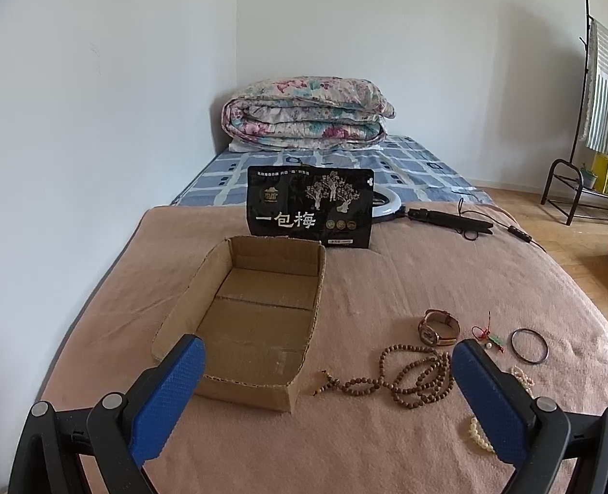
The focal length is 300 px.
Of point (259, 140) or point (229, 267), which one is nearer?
point (229, 267)

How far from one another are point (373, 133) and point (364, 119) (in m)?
0.08

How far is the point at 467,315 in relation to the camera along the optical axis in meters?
0.40

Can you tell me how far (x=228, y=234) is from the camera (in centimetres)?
61.6

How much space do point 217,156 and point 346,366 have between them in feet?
3.87

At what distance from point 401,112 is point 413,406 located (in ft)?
5.62

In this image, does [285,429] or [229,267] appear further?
[229,267]

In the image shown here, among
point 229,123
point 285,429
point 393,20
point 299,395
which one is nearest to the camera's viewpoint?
point 285,429

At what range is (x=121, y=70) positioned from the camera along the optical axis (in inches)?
18.99

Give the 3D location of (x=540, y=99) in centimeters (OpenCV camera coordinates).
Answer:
(165.7, -108.3, 143.3)

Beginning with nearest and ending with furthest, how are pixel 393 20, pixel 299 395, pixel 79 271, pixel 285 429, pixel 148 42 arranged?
pixel 285 429 → pixel 299 395 → pixel 79 271 → pixel 148 42 → pixel 393 20

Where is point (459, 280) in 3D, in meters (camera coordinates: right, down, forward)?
(0.273, 0.059, 0.474)

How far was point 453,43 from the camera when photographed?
133.8 cm

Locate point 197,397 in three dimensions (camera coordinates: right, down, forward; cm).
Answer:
(-12.7, 17.4, 30.2)

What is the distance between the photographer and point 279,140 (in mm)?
1228

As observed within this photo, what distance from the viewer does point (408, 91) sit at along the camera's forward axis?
1.53 meters

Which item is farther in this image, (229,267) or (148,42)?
(148,42)

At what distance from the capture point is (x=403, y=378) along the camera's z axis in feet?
1.06

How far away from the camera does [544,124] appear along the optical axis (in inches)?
60.06

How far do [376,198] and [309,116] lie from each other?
0.60 m

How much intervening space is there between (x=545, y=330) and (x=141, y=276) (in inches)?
27.80

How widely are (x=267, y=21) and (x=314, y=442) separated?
1.82m

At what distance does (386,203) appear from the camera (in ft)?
2.24
